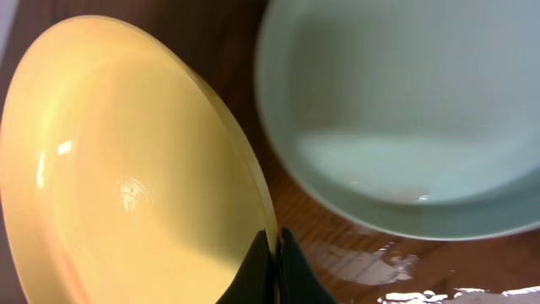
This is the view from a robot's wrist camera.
In three-dimensional space, how far apart are the spot at x=539, y=132 and the mint plate at x=405, y=110? I need it in millimeters. Digits only.
61
Is the spot at x=429, y=139 nearer the camera than the spot at x=67, y=44 is? Yes or no?
No.
Please tell me the depth of the spot at x=42, y=72 as seen from the camera. I need it in millimeters. Digits only.
122
What's the depth of the mint plate at x=405, y=110 in this frame? I need it in millimeters. Digits only.
158
The spot at x=51, y=39: less than 66 millimetres from camera? Yes or no?
No.
What's the as-the-crow-flies distance from the spot at x=429, y=139 to the spot at x=51, y=39? I need it in millimeters. Digits only.
189
What is the direct line distance between the spot at x=440, y=91 and the spot at x=67, y=44? I need it in millimeters. Digits only.
183
